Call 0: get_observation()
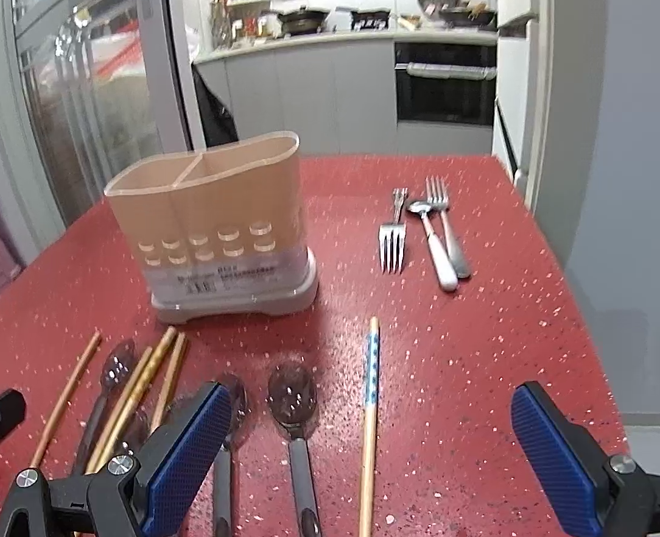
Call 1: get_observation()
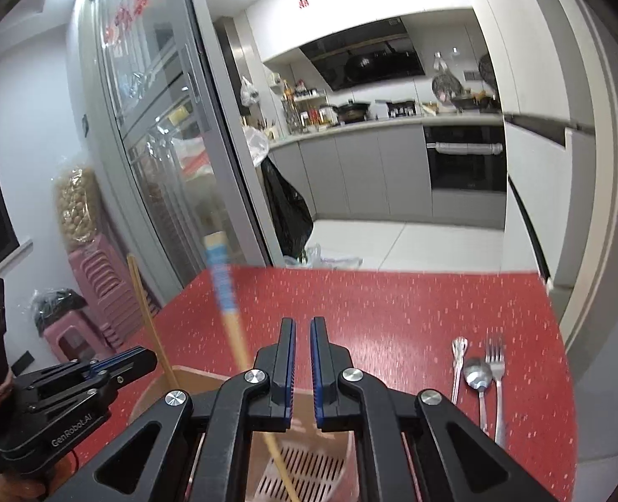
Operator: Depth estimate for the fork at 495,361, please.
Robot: 220 mm
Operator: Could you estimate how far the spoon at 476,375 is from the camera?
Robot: 212 mm
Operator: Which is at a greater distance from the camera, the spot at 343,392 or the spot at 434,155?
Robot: the spot at 434,155
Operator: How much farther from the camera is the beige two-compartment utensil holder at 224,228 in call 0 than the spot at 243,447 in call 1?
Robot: 215 mm
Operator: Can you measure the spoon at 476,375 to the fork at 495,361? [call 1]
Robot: 36 mm
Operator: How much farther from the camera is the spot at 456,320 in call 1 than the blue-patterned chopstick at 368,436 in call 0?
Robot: 101 mm
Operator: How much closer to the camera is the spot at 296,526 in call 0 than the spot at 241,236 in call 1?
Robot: 428 mm
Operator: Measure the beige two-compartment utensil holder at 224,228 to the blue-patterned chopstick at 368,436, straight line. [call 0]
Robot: 172 mm
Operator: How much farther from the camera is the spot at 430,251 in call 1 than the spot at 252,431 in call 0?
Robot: 1246 mm
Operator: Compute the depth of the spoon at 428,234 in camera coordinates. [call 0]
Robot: 377 mm
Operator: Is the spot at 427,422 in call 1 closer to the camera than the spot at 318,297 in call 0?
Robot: yes
